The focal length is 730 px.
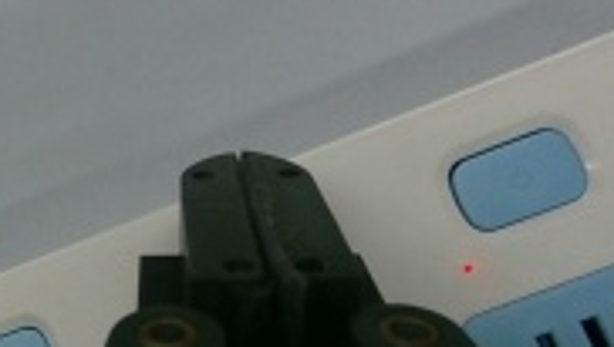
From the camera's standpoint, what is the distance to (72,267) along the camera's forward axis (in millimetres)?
112

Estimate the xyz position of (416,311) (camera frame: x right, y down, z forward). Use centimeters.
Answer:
(1.1, 1.4, 7.8)

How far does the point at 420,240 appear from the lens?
0.111m

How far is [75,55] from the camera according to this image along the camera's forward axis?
0.151 meters

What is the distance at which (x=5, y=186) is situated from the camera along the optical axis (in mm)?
145

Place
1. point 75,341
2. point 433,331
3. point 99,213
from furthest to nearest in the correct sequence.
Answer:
point 99,213 > point 75,341 > point 433,331

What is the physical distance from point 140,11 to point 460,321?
9.1 centimetres

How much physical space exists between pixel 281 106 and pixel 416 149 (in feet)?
0.133

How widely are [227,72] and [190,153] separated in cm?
1.8

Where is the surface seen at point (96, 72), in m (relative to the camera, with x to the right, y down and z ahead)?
(-0.045, -0.021, 0.150)

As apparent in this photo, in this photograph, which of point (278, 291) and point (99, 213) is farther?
point (99, 213)

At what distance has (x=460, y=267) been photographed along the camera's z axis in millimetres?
110

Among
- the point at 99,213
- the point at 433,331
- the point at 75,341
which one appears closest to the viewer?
the point at 433,331

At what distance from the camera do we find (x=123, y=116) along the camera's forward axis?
0.484 feet

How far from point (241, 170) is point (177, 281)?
0.020 metres

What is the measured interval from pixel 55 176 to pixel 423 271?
7.8 cm

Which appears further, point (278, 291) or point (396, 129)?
point (396, 129)

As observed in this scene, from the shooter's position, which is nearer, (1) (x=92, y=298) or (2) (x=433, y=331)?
(2) (x=433, y=331)

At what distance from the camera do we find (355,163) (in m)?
0.114

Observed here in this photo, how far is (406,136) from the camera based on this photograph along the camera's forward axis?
0.375 feet

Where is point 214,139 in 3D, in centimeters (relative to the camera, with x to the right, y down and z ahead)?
(-1.9, -0.7, 14.6)

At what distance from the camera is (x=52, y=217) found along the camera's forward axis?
0.471 ft
